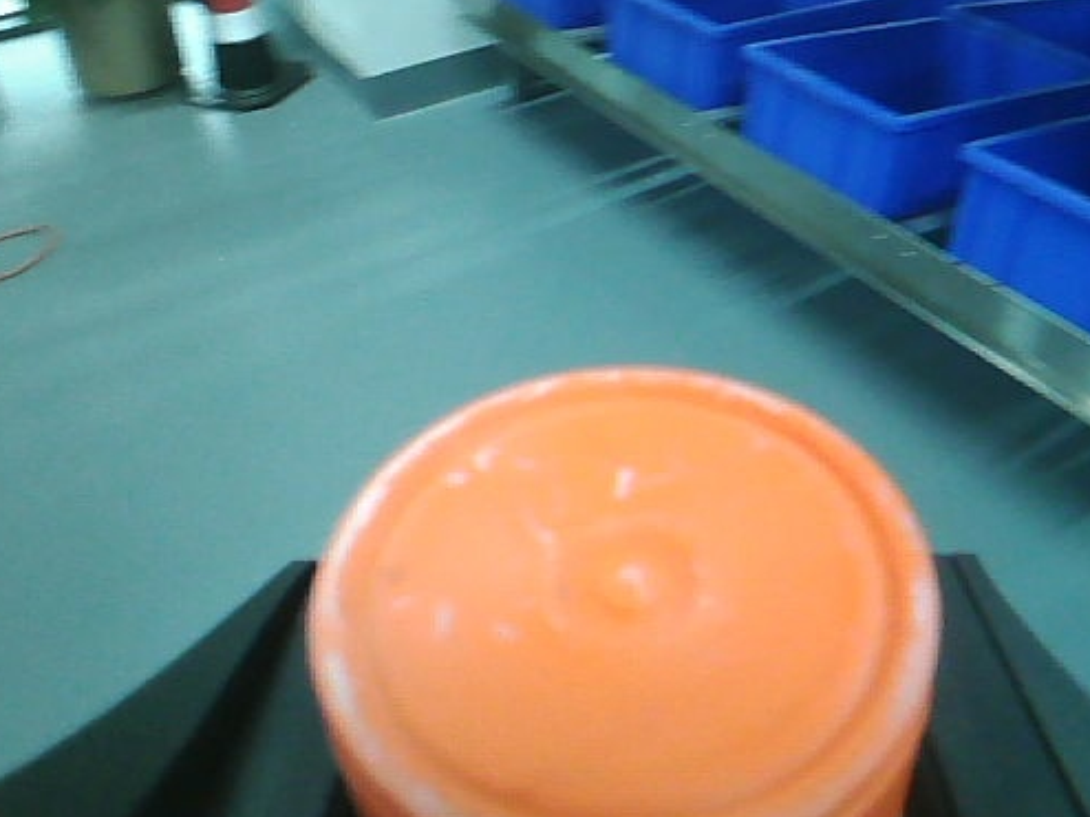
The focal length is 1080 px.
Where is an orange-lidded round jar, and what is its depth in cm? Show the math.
Pixel: (623, 590)
Edges: (307, 631), (938, 631)
Size in pixels = 938 − 307 = 631 px
Real size ≈ 5.2 cm
Depth = focal length × real size / size in pixels = 1080 × 5.2 / 631 = 8.9 cm
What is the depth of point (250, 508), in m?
1.600
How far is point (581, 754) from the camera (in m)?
0.081
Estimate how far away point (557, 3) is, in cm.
221.2
